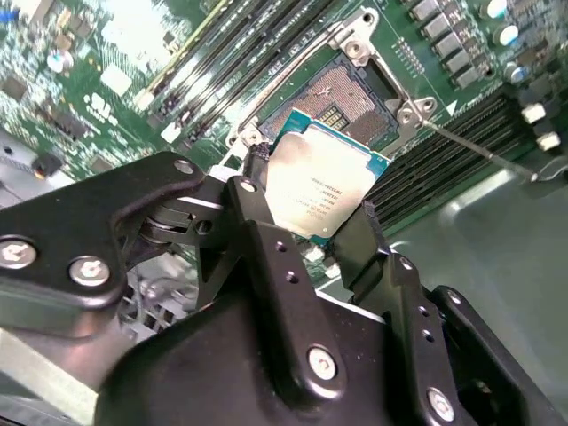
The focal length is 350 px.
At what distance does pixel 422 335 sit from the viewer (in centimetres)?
8.6

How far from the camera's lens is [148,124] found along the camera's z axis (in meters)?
0.200

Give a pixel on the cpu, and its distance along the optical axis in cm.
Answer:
(324,186), 14.7 cm

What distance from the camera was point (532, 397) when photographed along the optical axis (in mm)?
86

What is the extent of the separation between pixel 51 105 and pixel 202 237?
0.495ft

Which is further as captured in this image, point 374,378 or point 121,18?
point 121,18

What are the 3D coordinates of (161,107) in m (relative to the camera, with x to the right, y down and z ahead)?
(-0.062, -0.052, 0.179)

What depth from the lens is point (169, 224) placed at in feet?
0.345

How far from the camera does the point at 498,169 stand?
20.9cm

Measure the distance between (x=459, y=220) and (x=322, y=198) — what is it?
4.34 inches

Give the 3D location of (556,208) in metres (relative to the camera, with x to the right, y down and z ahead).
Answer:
(0.138, -0.001, 0.176)

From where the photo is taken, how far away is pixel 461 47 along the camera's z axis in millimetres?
167

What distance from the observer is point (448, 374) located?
3.09 inches

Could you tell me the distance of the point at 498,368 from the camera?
0.092 m

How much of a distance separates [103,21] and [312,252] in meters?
0.171

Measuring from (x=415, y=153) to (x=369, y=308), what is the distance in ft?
0.390

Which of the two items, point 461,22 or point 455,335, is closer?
point 455,335

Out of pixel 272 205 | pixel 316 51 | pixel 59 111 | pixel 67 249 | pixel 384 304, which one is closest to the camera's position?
pixel 67 249
